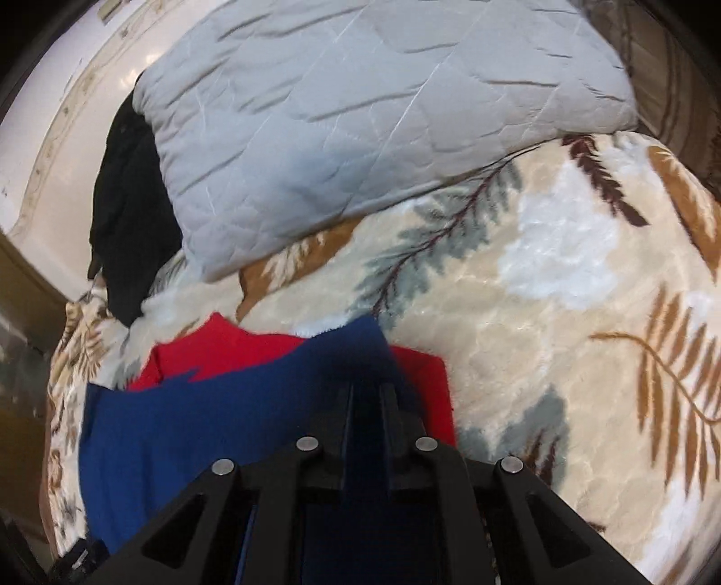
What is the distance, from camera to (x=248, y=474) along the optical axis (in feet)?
0.22

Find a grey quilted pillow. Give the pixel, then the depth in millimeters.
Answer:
(361, 113), 160 millimeters

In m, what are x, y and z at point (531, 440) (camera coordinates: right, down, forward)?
(0.081, 0.060, 0.108)

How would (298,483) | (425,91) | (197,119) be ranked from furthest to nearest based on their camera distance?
(197,119) > (425,91) > (298,483)

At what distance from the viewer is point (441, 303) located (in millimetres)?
162

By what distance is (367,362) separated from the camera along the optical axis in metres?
0.15

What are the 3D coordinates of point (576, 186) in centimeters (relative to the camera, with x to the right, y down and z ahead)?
(16.5, -10.3, 15.3)

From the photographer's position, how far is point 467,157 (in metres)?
0.18

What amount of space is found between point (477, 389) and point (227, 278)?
0.760ft

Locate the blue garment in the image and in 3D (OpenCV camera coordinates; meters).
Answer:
(203, 419), at (-0.118, 0.074, 0.167)

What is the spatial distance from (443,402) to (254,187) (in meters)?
0.19

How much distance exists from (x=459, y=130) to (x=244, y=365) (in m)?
0.24

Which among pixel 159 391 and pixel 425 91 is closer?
pixel 425 91

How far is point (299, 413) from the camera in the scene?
14.6 cm

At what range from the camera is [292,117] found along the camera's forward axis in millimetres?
163

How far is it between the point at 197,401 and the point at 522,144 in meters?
0.34

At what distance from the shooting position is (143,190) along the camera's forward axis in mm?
273

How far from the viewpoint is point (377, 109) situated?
158 millimetres

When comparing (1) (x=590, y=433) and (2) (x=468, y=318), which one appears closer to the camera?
(1) (x=590, y=433)
